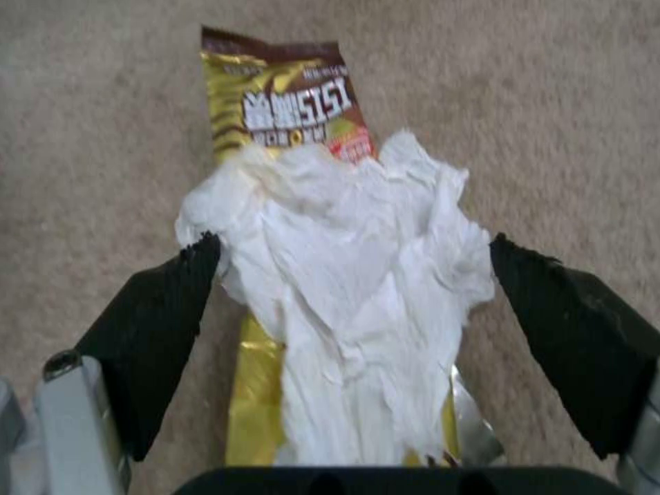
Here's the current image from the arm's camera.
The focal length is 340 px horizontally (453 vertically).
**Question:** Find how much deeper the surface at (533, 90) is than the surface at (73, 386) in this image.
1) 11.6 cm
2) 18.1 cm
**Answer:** 1

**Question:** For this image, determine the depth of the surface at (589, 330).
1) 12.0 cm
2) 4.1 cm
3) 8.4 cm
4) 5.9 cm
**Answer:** 3

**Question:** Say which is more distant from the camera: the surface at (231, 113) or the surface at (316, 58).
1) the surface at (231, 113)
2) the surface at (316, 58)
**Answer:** 2

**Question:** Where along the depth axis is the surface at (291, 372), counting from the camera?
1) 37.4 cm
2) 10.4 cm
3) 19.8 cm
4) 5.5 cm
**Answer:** 2

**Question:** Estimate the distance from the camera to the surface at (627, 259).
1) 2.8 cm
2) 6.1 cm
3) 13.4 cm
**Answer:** 3

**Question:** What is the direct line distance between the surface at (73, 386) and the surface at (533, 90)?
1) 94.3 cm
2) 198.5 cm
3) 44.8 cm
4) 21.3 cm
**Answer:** 4

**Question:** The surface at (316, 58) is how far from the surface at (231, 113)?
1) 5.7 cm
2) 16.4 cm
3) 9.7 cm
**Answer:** 1

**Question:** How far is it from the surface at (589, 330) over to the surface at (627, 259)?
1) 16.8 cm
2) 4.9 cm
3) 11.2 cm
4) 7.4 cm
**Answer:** 4

